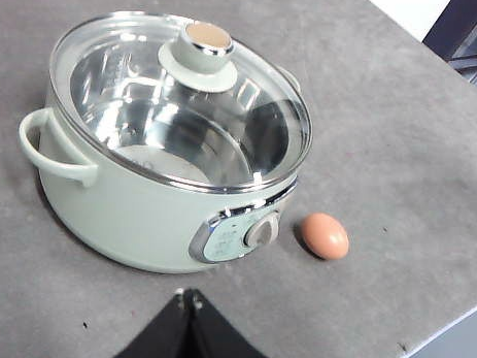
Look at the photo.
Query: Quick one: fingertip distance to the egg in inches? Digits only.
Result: 15.7
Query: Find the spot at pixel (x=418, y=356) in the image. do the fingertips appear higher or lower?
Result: Higher
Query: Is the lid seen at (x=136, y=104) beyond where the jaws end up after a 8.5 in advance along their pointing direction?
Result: Yep
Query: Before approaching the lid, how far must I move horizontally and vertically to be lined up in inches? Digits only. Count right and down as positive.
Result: [-2.2, -0.1]
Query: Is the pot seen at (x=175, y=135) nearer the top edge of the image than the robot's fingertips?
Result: Yep
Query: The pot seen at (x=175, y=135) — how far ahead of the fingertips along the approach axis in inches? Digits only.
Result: 16.3
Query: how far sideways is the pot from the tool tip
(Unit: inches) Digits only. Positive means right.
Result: -0.6
